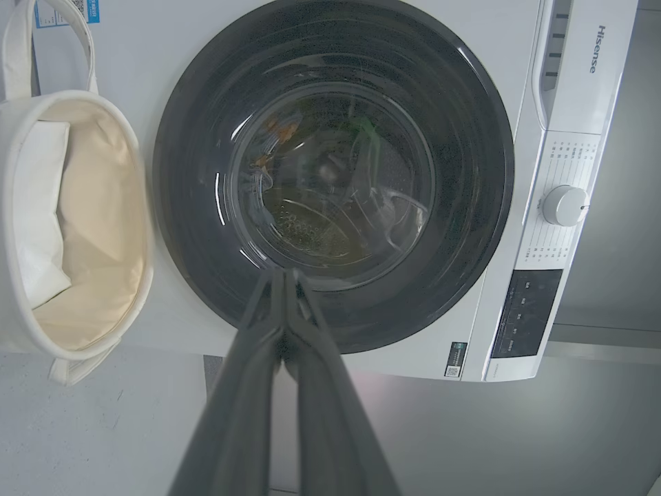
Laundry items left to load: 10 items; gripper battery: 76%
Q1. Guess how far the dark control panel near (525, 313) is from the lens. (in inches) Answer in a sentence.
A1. The dark control panel near (525, 313) is at a depth of 22.2 inches.

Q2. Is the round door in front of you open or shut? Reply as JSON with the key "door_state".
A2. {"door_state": "shut"}

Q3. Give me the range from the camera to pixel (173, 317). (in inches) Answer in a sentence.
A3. The range from the camera to pixel (173, 317) is 22.1 inches.

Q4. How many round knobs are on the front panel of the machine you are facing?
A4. One

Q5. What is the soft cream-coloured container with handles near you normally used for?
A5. It is normally used for holding or carrying things such as laundry.

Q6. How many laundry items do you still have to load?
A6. You still have 10 items to load.

